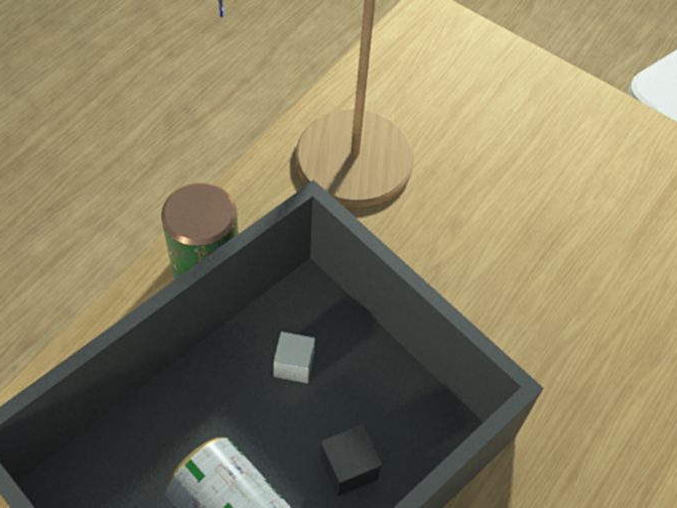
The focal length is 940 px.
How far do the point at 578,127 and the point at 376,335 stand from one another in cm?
38.2

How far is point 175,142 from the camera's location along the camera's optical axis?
6.799 feet

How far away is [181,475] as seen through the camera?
82.0 cm

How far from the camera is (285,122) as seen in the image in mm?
1124

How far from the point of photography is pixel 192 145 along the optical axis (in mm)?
2070

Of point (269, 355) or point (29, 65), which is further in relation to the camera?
point (29, 65)

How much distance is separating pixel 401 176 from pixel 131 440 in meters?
0.416

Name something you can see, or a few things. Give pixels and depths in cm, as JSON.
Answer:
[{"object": "cube", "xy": [294, 357], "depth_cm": 92.2}, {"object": "can", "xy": [196, 224], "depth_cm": 91.1}]

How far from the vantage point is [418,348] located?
0.945 meters

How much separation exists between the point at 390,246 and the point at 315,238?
0.100 metres

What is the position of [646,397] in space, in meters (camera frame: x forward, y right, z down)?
(0.957, 0.313, 0.146)

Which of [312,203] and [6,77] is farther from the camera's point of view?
[6,77]

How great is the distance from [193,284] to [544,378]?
1.215ft

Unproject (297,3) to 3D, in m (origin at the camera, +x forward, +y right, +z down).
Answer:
(2.314, -0.100, -0.616)

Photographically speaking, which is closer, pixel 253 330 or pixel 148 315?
pixel 148 315

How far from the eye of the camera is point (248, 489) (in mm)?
814

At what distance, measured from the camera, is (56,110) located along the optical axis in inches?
82.87

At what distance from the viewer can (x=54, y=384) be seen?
80.7 centimetres
